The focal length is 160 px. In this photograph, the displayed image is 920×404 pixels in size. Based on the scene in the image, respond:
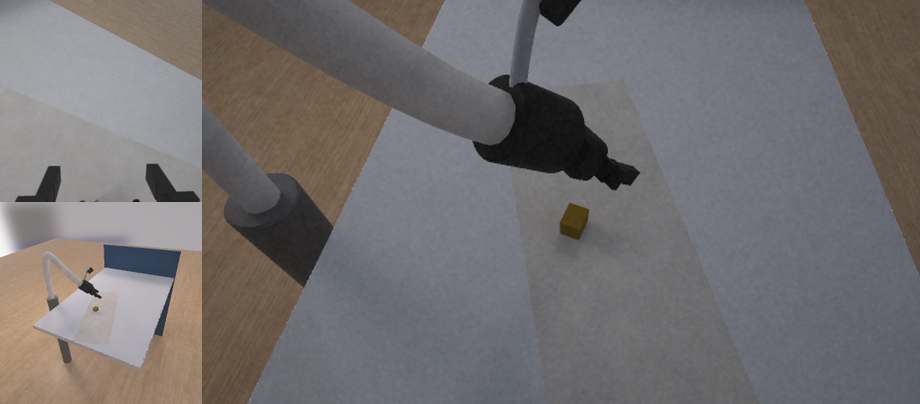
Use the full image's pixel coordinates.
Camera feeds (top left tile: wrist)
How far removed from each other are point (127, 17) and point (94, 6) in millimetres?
535

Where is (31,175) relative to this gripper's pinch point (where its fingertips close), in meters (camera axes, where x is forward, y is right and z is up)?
(0.103, -0.116, -0.051)

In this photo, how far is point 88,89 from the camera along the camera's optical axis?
1.254 ft

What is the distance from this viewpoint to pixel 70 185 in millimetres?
256

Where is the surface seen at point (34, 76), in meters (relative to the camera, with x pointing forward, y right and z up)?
(0.386, -0.161, 0.058)

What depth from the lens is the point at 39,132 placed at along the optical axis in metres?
0.30

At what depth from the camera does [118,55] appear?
475 millimetres

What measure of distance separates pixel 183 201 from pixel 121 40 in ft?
1.62

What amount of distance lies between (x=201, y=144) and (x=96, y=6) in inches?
101.28

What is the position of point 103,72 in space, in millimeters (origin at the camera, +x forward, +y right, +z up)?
(423, 6, 75)

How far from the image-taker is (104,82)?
402 millimetres

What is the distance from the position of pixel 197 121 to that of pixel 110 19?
7.156ft

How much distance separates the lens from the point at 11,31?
0.49 m

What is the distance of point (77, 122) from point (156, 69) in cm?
27.8

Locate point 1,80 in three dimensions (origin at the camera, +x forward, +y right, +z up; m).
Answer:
(0.368, -0.230, 0.048)

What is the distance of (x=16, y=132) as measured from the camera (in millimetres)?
297

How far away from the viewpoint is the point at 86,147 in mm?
297

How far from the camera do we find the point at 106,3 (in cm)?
249.2

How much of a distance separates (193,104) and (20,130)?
1.283ft
